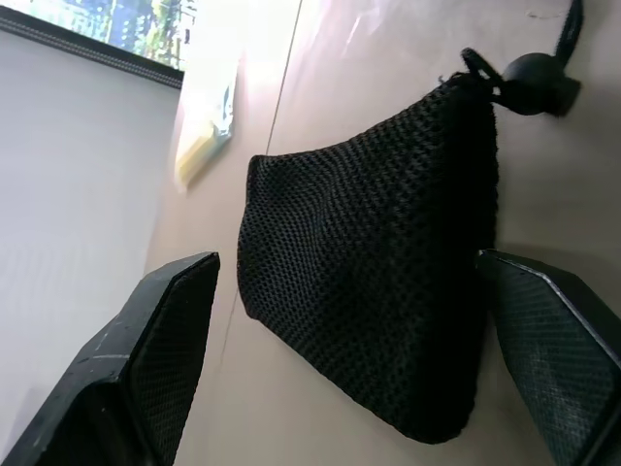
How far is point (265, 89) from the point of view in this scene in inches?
11.58

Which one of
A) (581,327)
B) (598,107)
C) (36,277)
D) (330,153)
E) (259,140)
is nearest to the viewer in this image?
(581,327)

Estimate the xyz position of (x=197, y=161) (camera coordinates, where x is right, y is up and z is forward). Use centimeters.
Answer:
(-12.2, 8.0, 41.5)

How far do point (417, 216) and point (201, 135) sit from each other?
1.127 feet

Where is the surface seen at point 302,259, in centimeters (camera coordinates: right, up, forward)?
(-0.4, -1.1, 16.6)

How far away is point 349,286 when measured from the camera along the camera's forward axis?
131 mm

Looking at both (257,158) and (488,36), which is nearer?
(488,36)

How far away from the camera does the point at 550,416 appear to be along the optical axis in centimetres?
6.9

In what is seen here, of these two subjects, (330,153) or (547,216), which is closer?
(547,216)

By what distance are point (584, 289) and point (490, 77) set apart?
0.06 m

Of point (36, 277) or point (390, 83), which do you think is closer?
point (390, 83)

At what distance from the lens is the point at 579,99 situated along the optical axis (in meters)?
0.09

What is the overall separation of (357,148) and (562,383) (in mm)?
92

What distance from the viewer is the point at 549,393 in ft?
0.23

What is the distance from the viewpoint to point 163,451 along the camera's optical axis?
6.7 centimetres

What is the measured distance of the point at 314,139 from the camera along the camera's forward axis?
8.54 inches

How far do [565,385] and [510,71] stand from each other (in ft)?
0.25

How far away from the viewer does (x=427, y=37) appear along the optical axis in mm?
145

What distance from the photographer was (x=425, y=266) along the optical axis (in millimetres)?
103

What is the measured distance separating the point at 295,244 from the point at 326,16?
5.70 inches

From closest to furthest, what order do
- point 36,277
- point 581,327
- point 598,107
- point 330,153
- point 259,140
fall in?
point 581,327 → point 598,107 → point 330,153 → point 259,140 → point 36,277

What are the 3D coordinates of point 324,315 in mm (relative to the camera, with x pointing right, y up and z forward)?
(5, -29, 141)

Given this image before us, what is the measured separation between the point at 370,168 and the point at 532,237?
0.168 feet
